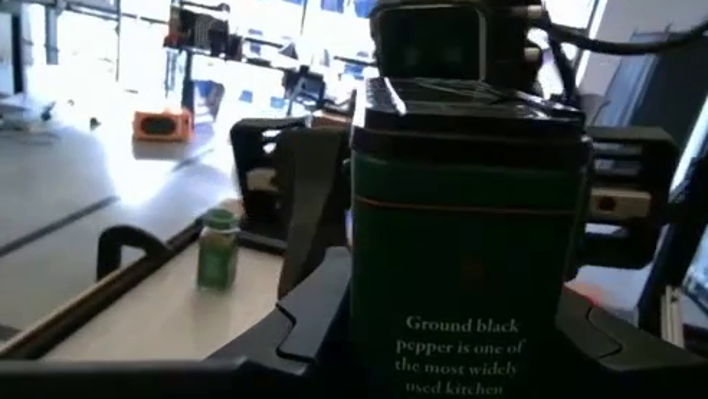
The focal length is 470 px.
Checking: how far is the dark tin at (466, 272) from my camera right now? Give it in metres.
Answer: approx. 0.069 metres
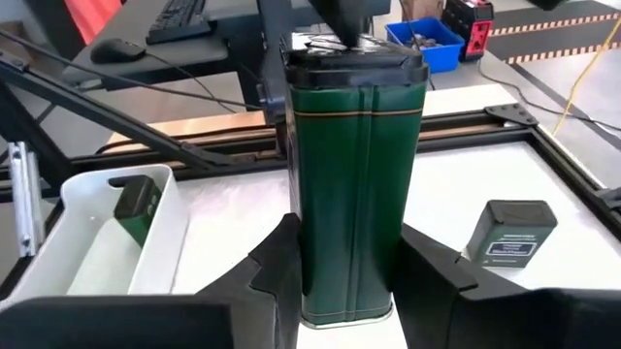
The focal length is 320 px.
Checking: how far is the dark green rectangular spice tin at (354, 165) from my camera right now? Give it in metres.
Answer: approx. 0.081 metres
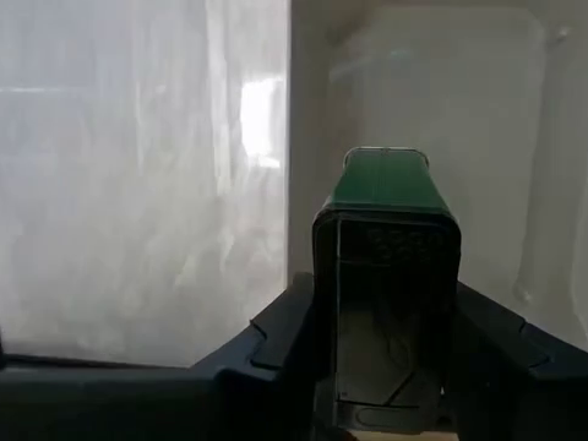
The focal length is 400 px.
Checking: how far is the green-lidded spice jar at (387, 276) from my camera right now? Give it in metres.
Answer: approx. 0.079 metres
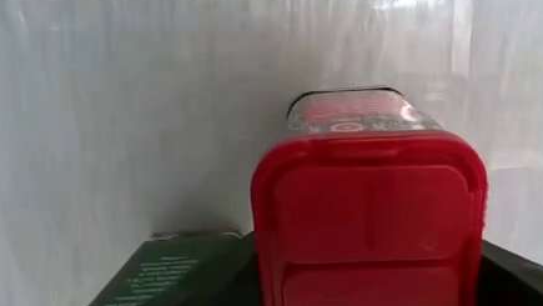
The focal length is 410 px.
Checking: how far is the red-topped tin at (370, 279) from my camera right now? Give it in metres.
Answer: approx. 0.080 metres
